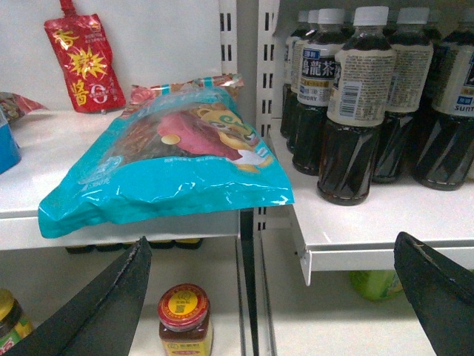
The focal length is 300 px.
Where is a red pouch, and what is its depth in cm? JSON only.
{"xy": [82, 64], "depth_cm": 50.4}
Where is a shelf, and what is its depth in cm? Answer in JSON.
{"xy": [385, 222], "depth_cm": 33.3}
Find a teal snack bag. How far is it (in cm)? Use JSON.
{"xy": [178, 163], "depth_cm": 26.2}
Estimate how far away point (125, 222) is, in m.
0.25
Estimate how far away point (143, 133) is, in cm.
33.0
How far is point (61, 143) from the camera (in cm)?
42.4
